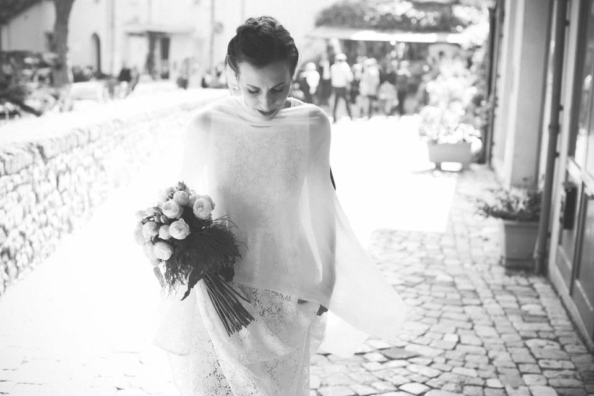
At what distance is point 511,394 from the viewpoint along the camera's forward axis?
4207mm

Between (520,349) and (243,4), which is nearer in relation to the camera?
(520,349)

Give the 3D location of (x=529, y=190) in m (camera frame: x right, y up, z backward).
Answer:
(2.46, 0.08, -7.34)

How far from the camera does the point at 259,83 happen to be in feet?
7.64

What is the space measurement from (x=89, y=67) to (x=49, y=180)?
3037 cm

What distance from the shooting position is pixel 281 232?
2.50 meters

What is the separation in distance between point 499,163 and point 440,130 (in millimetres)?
1263

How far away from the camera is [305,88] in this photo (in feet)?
73.2

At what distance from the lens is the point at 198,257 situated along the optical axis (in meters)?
2.29

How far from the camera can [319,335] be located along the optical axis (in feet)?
8.94

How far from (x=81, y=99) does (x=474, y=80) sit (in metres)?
18.3

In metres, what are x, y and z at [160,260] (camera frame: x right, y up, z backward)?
(-0.47, -0.21, -2.39)

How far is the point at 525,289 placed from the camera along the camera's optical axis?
6234 millimetres

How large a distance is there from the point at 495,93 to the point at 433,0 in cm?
2026

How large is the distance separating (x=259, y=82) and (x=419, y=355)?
3.06 meters

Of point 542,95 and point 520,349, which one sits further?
point 542,95

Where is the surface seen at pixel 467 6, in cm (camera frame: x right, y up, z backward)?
(724, 814, -2950)

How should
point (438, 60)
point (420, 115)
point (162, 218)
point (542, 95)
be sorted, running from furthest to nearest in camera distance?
point (438, 60) > point (420, 115) > point (542, 95) > point (162, 218)

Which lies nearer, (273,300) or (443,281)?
(273,300)

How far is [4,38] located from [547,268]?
3890 centimetres

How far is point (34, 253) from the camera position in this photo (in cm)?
630

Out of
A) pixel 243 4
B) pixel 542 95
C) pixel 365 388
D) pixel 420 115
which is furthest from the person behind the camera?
pixel 243 4

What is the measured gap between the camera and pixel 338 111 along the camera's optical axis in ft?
83.1
